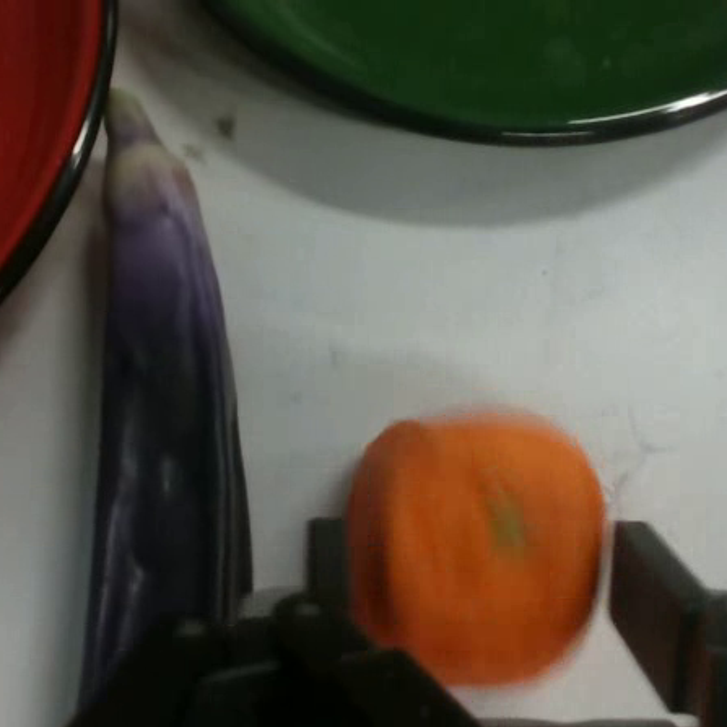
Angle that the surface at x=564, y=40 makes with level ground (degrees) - 5 deg
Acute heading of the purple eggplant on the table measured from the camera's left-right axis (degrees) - 88 deg
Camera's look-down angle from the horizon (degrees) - 75 deg
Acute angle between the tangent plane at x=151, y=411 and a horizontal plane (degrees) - 1 deg
